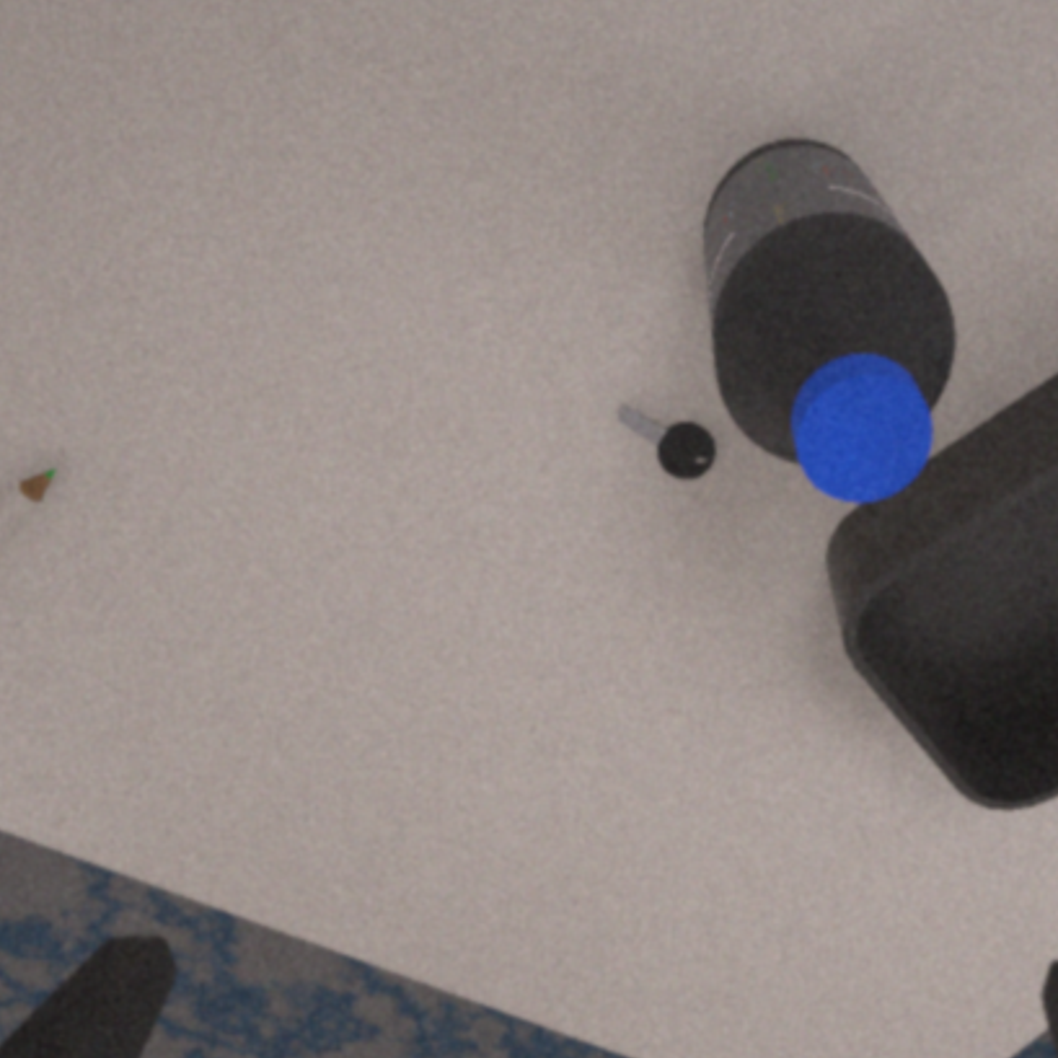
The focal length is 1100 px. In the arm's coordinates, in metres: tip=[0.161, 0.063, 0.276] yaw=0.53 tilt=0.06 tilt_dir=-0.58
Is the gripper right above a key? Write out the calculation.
Key: at (673, 443)
Where the gripper would land: (649, 263)
Error right in the image ~ 0.009 m
Error up in the image ~ -0.067 m
Image right, in the arm's axes = (cos(yaw), sin(yaw)) = (cos(0.53), sin(0.53)) = (0.863, 0.506)
Image up, in the arm's axes = (-sin(yaw), cos(yaw)) = (-0.506, 0.863)
Move = error right * image right + error up * image up = 0.009 * (0.863, 0.506) + (-0.067) * (-0.506, 0.863) = (0.042, -0.053) m
New position = tip + move = (0.161, 0.063) + (0.042, -0.053) = (0.203, 0.010) m
Distance to move = sqrt(0.042**2 + (-0.053)**2) = 0.068 m
Lined up (within 0.02 m)? 0.068 >= 0.02, so no
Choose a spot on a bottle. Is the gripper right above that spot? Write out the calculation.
Bottle: at (823, 319)
Where the gripper would land: (649, 263)
Error right in the image ~ 0.043 m
Error up in the image ~ 0.028 m, after correcting for the viewing angle (in raw pixels, the point is below the landing spot)
Image right, in the arm's axes = (cos(yaw), sin(yaw)) = (cos(0.53), sin(0.53)) = (0.863, 0.506)
Image up, in the arm's axes = (-sin(yaw), cos(yaw)) = (-0.506, 0.863)
Move = error right * image right + error up * image up = 0.043 * (0.863, 0.506) + 0.028 * (-0.506, 0.863) = (0.023, 0.046) m
New position = tip + move = (0.161, 0.063) + (0.023, 0.046) = (0.184, 0.109) m
Distance to move = sqrt(0.023**2 + 0.046**2) = 0.051 m
Lined up (within 0.02 m)? 0.051 >= 0.02, so no
